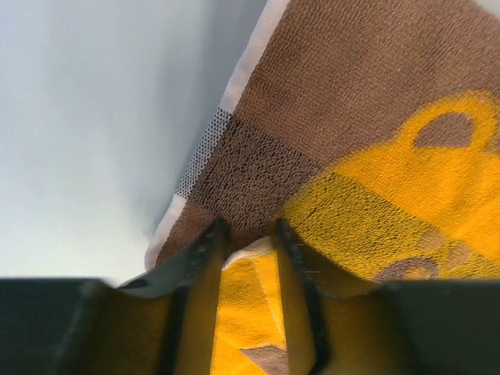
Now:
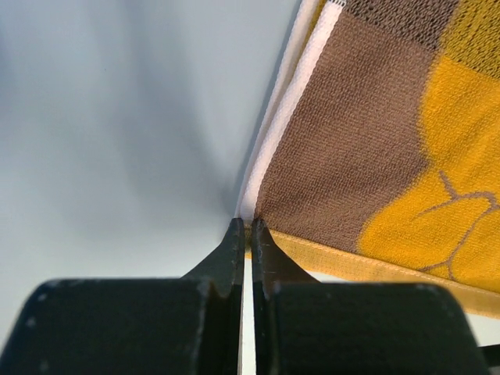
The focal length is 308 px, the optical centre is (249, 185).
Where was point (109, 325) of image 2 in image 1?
on the gripper
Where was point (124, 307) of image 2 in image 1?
on the gripper
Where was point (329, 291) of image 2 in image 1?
on the gripper
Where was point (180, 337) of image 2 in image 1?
on the gripper
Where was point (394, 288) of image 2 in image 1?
on the gripper
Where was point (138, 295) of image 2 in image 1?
on the gripper
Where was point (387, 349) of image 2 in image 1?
on the gripper
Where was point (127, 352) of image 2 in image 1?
on the gripper
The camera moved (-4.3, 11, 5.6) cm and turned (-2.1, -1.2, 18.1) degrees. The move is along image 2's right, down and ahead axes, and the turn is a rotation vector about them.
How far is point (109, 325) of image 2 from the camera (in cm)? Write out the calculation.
Match in image 1: it moves with the camera, so can't triangulate
Depth by eye ≈ 3.2 cm
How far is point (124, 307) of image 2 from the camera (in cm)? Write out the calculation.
Match in image 1: it moves with the camera, so can't triangulate
Depth by eye ≈ 3.4 cm
